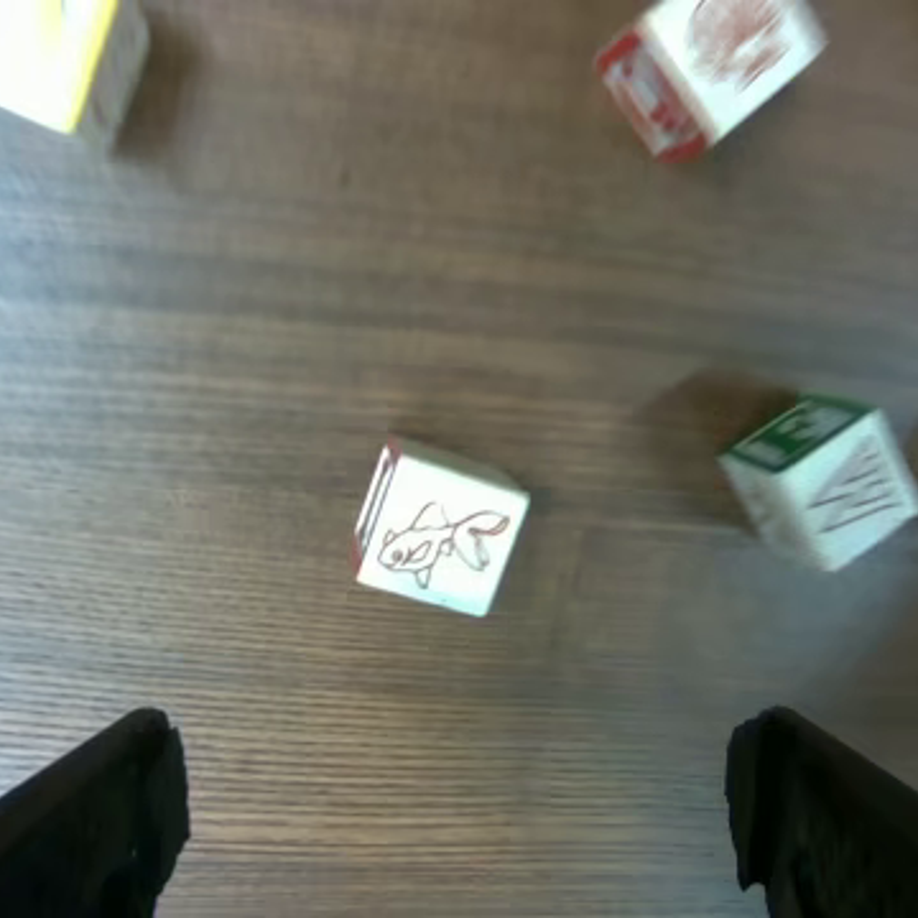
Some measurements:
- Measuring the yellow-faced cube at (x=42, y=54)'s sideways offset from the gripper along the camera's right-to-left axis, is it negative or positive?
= positive
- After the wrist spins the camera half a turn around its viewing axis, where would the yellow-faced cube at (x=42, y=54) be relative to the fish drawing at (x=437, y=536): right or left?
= right
